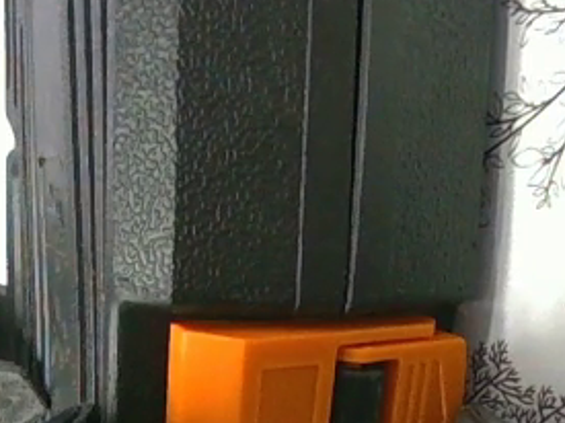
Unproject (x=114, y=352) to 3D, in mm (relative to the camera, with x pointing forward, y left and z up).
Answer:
(121, 26, -22)

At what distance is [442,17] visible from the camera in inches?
5.37

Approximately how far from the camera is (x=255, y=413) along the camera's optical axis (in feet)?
0.383

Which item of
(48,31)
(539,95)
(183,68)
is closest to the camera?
(183,68)

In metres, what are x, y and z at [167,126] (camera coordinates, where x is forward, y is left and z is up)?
(0.116, 0.016, 0.012)

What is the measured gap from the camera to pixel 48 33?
17.4cm

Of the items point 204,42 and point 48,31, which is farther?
point 48,31

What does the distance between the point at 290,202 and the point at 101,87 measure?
0.116 feet

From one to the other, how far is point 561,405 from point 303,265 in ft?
0.158

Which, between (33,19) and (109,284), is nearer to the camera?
(109,284)

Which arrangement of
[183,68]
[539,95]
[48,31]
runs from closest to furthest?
1. [183,68]
2. [539,95]
3. [48,31]

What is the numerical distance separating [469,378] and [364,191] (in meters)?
0.045

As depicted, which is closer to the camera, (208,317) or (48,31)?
(208,317)

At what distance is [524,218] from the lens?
0.139 m

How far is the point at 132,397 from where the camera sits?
12.2 cm

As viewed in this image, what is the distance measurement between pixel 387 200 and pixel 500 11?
0.138ft

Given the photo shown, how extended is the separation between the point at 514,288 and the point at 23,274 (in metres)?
0.135

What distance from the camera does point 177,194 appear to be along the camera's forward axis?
0.380 feet

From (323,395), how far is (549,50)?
6.7cm

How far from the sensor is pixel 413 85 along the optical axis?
134mm

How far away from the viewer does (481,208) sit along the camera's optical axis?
0.149m

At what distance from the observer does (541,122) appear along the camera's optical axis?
0.137 metres

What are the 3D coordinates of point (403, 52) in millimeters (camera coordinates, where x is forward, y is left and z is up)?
(133, -19, 25)
